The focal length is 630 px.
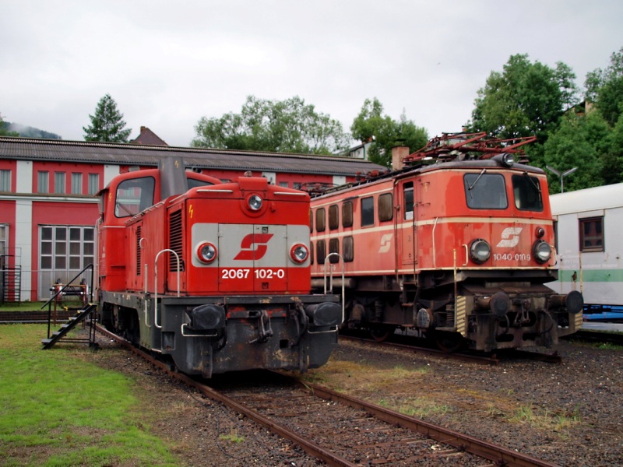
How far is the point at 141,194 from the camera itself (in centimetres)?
1206

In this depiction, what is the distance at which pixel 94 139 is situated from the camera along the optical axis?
72562mm

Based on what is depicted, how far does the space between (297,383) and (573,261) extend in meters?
9.13

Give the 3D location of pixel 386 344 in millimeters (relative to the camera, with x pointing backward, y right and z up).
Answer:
(-13945, 1651, -2439)

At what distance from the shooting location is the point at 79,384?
8984mm

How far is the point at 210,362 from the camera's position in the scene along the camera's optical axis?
842 cm

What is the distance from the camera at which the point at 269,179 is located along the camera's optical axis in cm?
1006

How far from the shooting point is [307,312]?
8797 millimetres

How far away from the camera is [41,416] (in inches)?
276

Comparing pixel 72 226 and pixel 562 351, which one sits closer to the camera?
pixel 562 351

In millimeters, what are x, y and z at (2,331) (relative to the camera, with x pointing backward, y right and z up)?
(-17438, -8484, -2685)

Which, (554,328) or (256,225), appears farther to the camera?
(554,328)

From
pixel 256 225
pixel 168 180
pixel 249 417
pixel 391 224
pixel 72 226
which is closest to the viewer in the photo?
pixel 249 417

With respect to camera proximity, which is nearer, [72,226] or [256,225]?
[256,225]

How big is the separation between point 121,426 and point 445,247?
22.3ft

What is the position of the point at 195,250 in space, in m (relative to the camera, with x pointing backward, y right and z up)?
(-8.80, -1.60, -0.23)

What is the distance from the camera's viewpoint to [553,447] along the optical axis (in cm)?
604

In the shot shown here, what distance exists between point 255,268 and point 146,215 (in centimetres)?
273

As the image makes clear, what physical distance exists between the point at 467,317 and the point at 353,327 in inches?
188

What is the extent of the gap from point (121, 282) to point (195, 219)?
459 cm

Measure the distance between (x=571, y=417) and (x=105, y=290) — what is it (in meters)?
9.22

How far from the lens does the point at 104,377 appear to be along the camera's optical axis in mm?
9531

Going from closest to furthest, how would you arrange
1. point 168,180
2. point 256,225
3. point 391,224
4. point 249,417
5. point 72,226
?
point 249,417
point 256,225
point 168,180
point 391,224
point 72,226
